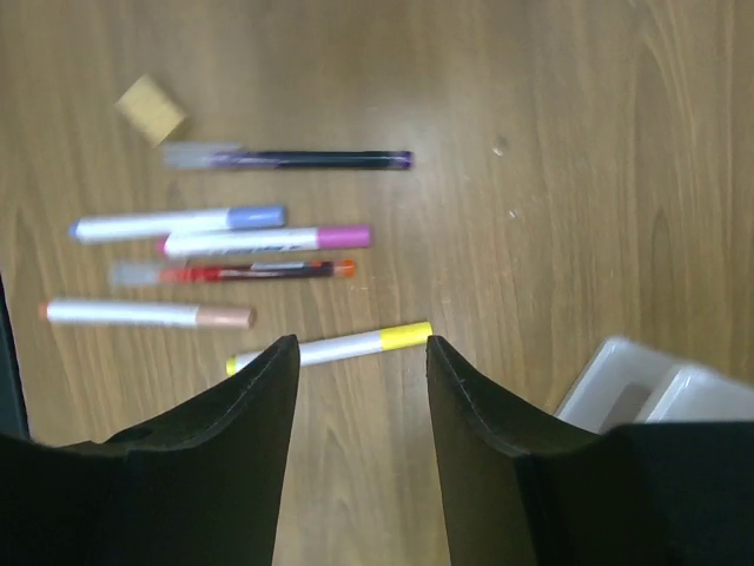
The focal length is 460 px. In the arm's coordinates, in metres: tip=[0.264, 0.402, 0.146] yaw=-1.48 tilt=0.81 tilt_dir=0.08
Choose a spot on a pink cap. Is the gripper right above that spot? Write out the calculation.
Pink cap: pixel (336, 236)
Going straight down, the gripper lands at: (367, 304)
Offset right in the image ≈ -0.016 m
Offset up in the image ≈ 0.040 m
Image right, in the arm's axes = (cos(yaw), sin(yaw)) = (cos(-1.48), sin(-1.48)) = (0.091, -0.996)
Image up, in the arm's axes = (-sin(yaw), cos(yaw)) = (0.996, 0.091)
Move = offset right · image right + offset up · image up = -0.016 · (0.091, -0.996) + 0.040 · (0.996, 0.091) = (0.038, 0.020) m
New position = tip + move = (0.264, 0.402) + (0.038, 0.020) = (0.302, 0.422) m
Distance to move = √(0.038² + 0.020²) = 0.043 m
Lined up (within 0.02 m)? 0.043 ≥ 0.02, so no
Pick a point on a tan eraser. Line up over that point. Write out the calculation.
Tan eraser: pixel (145, 105)
Going straight down, the gripper lands at: (367, 304)
Offset right in the image ≈ -0.121 m
Offset up in the image ≈ 0.113 m
Image right, in the arm's axes = (cos(yaw), sin(yaw)) = (cos(-1.48), sin(-1.48)) = (0.091, -0.996)
Image up, in the arm's axes = (-sin(yaw), cos(yaw)) = (0.996, 0.091)
Move = offset right · image right + offset up · image up = -0.121 · (0.091, -0.996) + 0.113 · (0.996, 0.091) = (0.102, 0.131) m
New position = tip + move = (0.264, 0.402) + (0.102, 0.131) = (0.366, 0.533) m
Distance to move = √(0.102² + 0.131²) = 0.166 m
Lined up before moving (within 0.02 m)? 0.166 ≥ 0.02, so no
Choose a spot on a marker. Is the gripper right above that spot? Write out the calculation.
Marker: pixel (92, 229)
Going straight down, the gripper lands at: (367, 304)
Offset right in the image ≈ -0.157 m
Offset up in the image ≈ 0.045 m
Image right, in the arm's axes = (cos(yaw), sin(yaw)) = (cos(-1.48), sin(-1.48)) = (0.091, -0.996)
Image up, in the arm's axes = (-sin(yaw), cos(yaw)) = (0.996, 0.091)
Move = offset right · image right + offset up · image up = -0.157 · (0.091, -0.996) + 0.045 · (0.996, 0.091) = (0.031, 0.160) m
New position = tip + move = (0.264, 0.402) + (0.031, 0.160) = (0.295, 0.562) m
Distance to move = √(0.031² + 0.160²) = 0.163 m
Lined up (within 0.02 m)? 0.163 ≥ 0.02, so no
